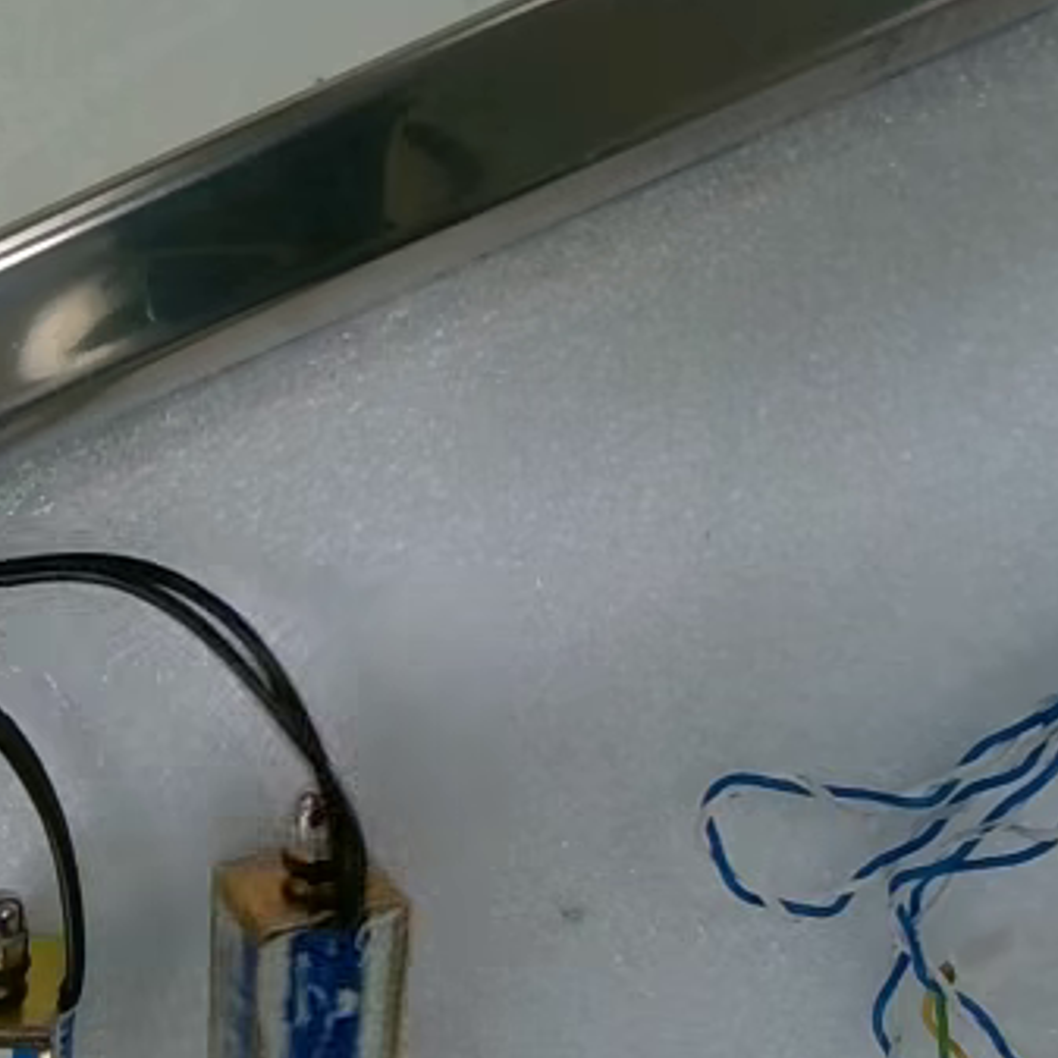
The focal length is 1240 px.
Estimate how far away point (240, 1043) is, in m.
0.126
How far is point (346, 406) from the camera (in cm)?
11.6
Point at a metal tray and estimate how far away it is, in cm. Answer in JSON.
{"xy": [488, 149], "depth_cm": 8.4}
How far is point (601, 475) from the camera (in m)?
0.121
